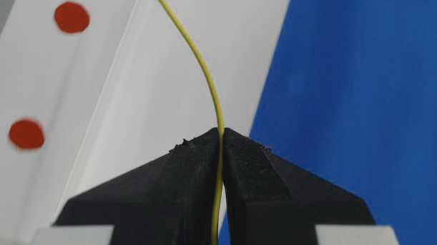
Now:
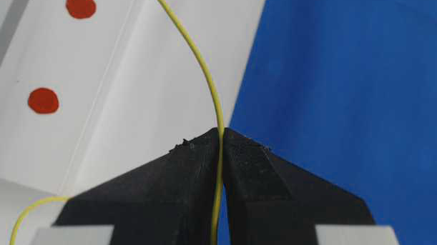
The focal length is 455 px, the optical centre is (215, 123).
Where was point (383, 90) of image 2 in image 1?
[421, 110]
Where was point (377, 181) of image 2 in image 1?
[410, 214]
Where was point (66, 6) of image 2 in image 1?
[55, 19]
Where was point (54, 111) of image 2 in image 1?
[40, 146]
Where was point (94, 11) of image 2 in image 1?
[88, 24]
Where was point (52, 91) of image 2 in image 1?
[36, 123]
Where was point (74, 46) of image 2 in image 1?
[62, 68]
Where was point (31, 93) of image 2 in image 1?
[11, 126]
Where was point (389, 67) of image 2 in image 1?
[430, 83]
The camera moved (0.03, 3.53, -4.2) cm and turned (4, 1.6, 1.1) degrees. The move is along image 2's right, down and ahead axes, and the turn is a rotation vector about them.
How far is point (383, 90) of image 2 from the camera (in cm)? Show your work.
In image 1: (421, 110)
Lens distortion: small
Without the rotation = (421, 110) rotated by (-4, -1.6, -1.1) degrees = (406, 138)
Shift in y = 138 - 90 = 48 px
Pixels from centre = 138 - 123 = 15 px
Depth = (focal length · move down - pixels from centre · move ahead) / shift = (455 · 3.53 - 15 · (-4.2)) / 48 = (1606.15 - (-63)) / 48 = 1669.15 / 48 = 34.8 cm
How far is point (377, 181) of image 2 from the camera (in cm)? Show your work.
In image 1: (410, 214)
Lens distortion: small
Without the rotation = (410, 214) rotated by (-4, -1.6, -1.1) degrees = (400, 243)
Shift in y = 243 - 181 = 62 px
Pixels from centre = 243 - 123 = 120 px
Depth = (focal length · move down - pixels from centre · move ahead) / shift = (455 · 3.53 - 120 · (-4.2)) / 62 = (1606.15 - (-504)) / 62 = 2110.15 / 62 = 34.0 cm
